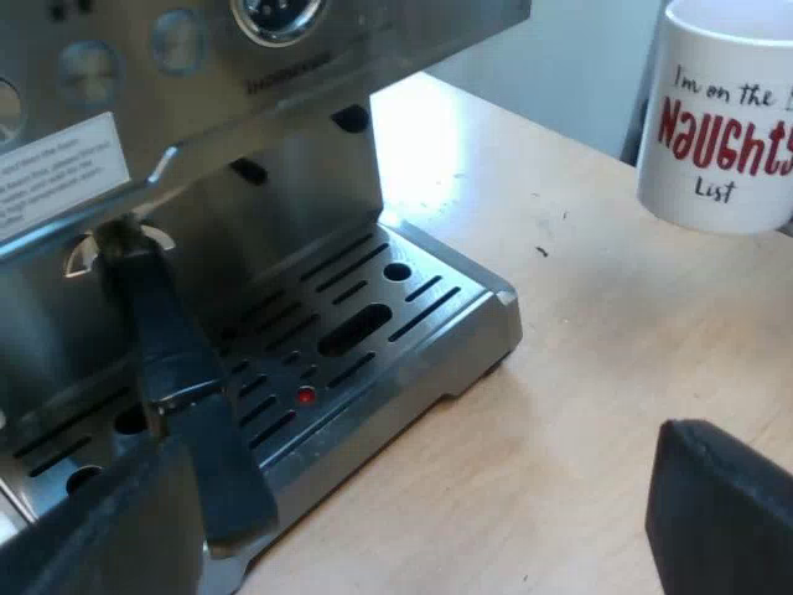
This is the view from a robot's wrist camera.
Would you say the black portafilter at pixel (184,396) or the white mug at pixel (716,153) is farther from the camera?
white mug
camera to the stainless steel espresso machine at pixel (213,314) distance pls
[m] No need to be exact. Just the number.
0.45
